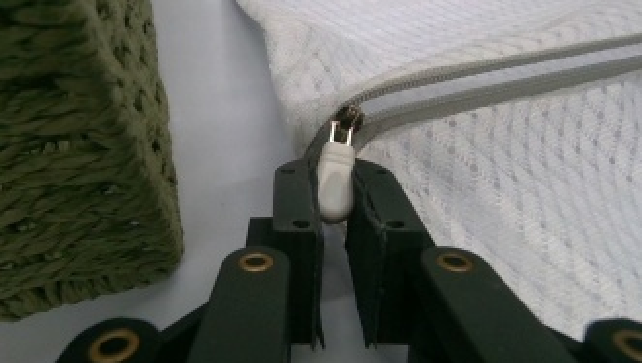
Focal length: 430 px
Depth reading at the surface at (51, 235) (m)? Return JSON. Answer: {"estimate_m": 0.08}
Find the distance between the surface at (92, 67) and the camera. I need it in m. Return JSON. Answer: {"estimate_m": 0.06}
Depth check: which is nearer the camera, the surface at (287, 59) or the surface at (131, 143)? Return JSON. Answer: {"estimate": "surface at (131, 143)"}
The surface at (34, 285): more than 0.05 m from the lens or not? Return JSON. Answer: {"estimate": true}
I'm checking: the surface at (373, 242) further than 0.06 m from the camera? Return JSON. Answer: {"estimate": true}
